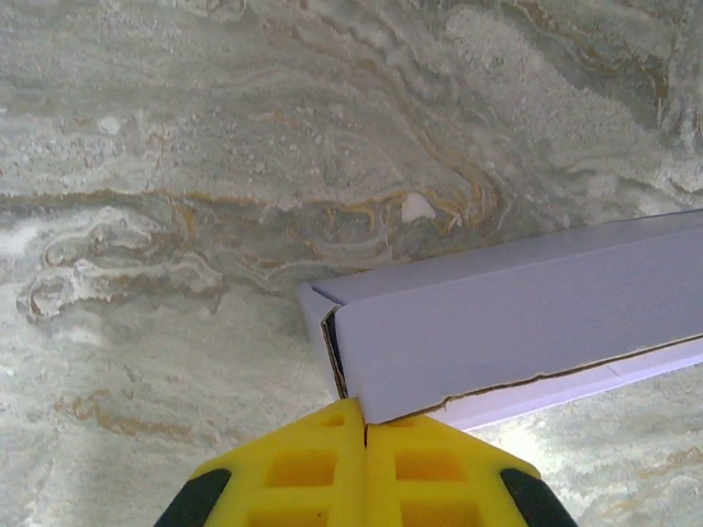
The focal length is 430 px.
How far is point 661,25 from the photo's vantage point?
29.8 centimetres

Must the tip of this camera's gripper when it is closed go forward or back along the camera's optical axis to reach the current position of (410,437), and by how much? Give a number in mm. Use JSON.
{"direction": "back", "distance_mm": 20}

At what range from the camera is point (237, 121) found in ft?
0.806

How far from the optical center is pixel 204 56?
24.2 cm

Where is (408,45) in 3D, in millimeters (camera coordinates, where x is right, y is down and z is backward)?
(32, -135, -264)

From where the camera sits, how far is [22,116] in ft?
0.738

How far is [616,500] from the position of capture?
0.295 metres

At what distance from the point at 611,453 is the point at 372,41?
31.5 centimetres

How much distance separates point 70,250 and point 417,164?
20.2cm

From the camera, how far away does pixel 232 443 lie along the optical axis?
0.247 m

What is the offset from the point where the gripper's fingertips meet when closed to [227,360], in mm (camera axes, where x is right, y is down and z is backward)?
(-75, 20, -153)

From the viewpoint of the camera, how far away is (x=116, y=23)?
0.233 meters

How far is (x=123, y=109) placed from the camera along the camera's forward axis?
0.234 meters

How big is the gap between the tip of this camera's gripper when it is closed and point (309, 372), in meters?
0.167

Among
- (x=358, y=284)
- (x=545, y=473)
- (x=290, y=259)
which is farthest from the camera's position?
(x=545, y=473)

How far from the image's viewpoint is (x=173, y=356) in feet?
0.788

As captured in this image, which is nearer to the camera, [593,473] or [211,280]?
[211,280]

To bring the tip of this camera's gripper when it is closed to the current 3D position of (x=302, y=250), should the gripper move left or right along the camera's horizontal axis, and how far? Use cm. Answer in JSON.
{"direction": "left", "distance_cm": 3.3}

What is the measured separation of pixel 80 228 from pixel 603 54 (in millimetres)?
345

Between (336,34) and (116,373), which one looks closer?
(116,373)

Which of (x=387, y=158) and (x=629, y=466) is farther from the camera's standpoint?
(x=629, y=466)

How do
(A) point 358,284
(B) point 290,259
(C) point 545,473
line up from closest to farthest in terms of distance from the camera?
(A) point 358,284 → (B) point 290,259 → (C) point 545,473

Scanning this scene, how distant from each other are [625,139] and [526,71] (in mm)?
85

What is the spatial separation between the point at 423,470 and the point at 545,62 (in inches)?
11.47

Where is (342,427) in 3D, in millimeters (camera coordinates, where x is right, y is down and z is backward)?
(-3, 30, -78)

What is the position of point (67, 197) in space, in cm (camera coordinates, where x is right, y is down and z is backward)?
(-15.6, -3.6, -22.9)

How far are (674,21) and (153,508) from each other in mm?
461
